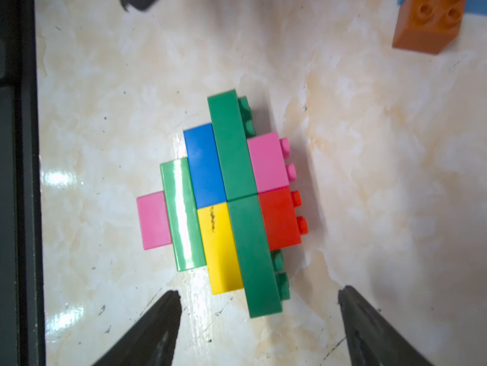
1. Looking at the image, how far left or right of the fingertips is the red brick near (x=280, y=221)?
Right: 0.4 inches
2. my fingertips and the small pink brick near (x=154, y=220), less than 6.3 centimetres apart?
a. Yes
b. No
b
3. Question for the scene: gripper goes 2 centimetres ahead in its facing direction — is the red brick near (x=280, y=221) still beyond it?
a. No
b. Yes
b
